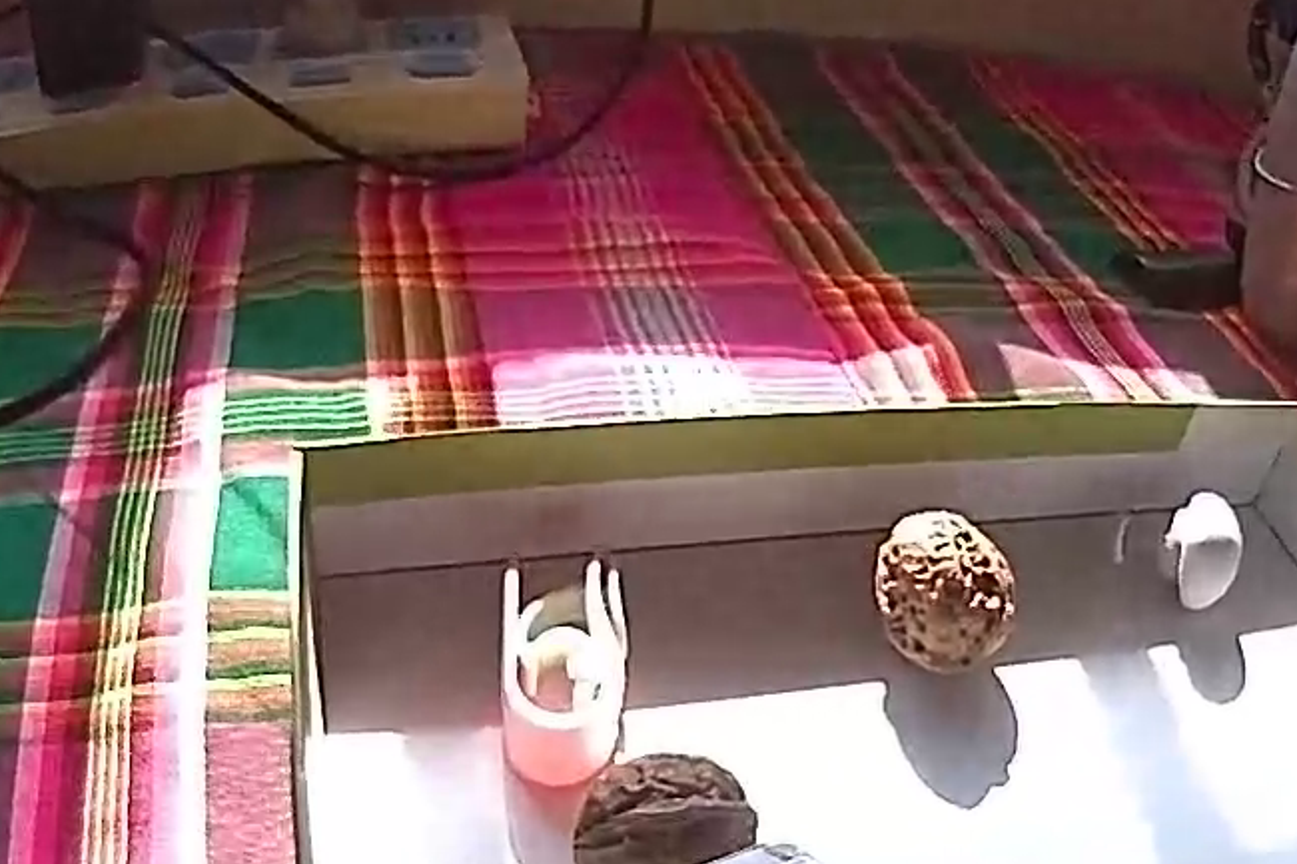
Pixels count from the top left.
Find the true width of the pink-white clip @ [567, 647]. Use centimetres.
2.3 cm
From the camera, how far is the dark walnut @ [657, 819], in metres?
0.191 m
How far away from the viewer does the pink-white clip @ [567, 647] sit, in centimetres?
22.2 cm
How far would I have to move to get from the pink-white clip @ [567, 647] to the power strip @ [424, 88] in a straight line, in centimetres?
24.5 cm
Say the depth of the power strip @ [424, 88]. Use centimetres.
37.2 cm
